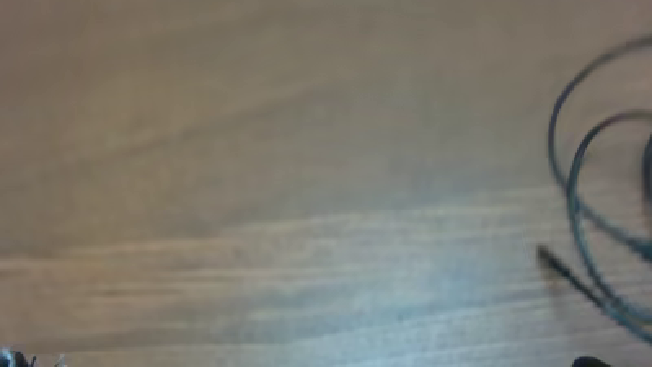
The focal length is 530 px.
Report the point-to-point distance between the spot at pixel (211, 294) and the spot at pixel (253, 33).
(A) 0.05 m
(B) 0.25 m
(C) 0.12 m
(D) 0.03 m
-> (B) 0.25 m
Compare the depth of the spot at pixel (528, 348) and the spot at pixel (253, 33). Which is farther?
(A) the spot at pixel (528, 348)
(B) the spot at pixel (253, 33)
-> (B) the spot at pixel (253, 33)
Say the depth of the spot at pixel (431, 77).
(A) 0.94 m
(B) 0.44 m
-> (B) 0.44 m
